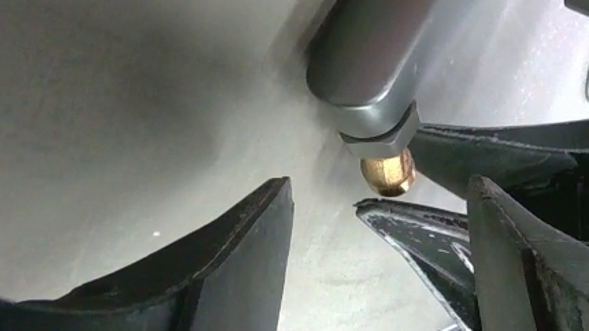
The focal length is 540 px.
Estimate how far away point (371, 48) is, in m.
0.156
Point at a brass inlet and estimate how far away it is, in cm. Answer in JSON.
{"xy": [389, 175], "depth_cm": 20.0}
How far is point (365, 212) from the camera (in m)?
0.200
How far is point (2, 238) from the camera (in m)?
0.111
